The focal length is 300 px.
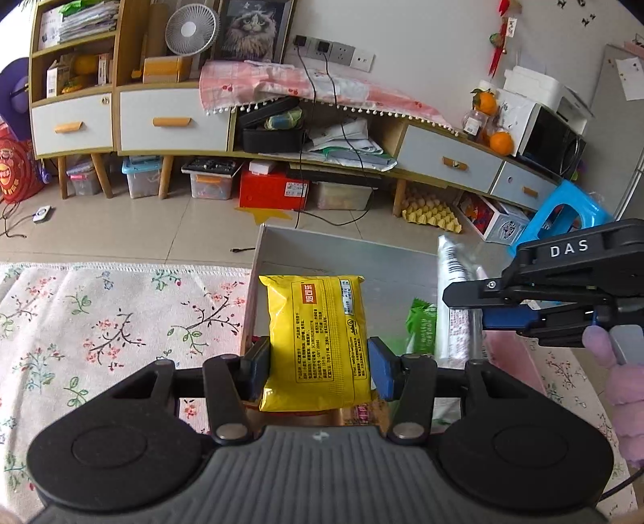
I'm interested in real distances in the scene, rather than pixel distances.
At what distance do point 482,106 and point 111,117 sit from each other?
132.4 centimetres

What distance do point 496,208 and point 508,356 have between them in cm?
115.0

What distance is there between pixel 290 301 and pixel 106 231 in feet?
2.93

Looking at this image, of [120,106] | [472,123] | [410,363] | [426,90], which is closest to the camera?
[410,363]

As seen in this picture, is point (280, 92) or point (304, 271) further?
point (280, 92)

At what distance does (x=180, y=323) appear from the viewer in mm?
220

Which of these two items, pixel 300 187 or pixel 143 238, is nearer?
pixel 143 238

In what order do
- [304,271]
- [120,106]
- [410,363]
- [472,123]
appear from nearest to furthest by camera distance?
[410,363] < [304,271] < [120,106] < [472,123]

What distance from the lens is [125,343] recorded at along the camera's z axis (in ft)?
0.63

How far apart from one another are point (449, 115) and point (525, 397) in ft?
4.31

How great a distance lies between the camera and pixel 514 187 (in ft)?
3.51

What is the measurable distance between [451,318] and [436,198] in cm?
130.4

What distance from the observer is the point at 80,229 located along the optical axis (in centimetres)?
72.9

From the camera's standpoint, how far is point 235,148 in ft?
2.76

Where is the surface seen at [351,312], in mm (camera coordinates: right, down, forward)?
(17, 21, 158)

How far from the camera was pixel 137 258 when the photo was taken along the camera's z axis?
2.333ft

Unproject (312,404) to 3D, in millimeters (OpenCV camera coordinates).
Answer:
(-3, 62, 133)

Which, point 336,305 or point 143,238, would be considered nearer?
point 336,305

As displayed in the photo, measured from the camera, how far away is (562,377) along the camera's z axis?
261mm

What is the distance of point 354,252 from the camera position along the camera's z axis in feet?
0.96

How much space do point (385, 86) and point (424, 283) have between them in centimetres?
96.2

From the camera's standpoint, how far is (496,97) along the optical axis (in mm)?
965

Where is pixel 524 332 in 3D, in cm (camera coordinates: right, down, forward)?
(14.3, 4.1, 17.1)
